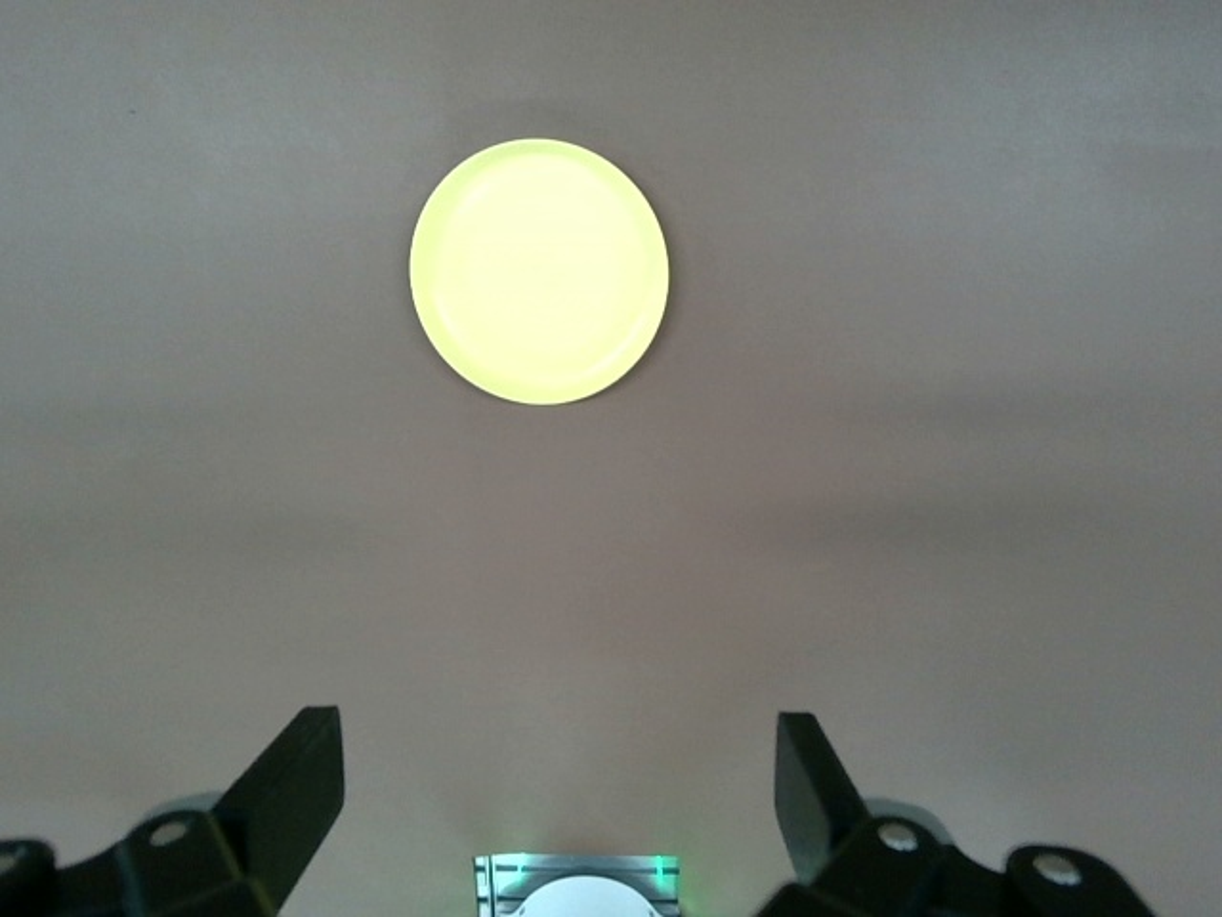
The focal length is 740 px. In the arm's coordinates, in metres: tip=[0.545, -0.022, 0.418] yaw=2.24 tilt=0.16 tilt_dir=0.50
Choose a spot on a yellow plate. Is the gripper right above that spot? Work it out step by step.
Yellow plate: pixel (541, 276)
Where the gripper would land: (610, 393)
Gap right in the image: about -0.050 m
Gap up in the image: about 0.089 m
Image right, in the arm's axes = (cos(yaw), sin(yaw)) = (cos(2.24), sin(2.24)) = (-0.620, 0.784)
Image up, in the arm's axes = (-sin(yaw), cos(yaw)) = (-0.784, -0.620)
Move = gap right * image right + gap up * image up = -0.050 * (-0.620, 0.784) + 0.089 * (-0.784, -0.620) = (-0.039, -0.094) m
New position = tip + move = (0.545, -0.022) + (-0.039, -0.094) = (0.506, -0.116) m
Length of the move = sqrt((-0.039)^2 + (-0.094)^2) = 0.102 m
Lined up (within 0.02 m)? 0.102 >= 0.02, so no
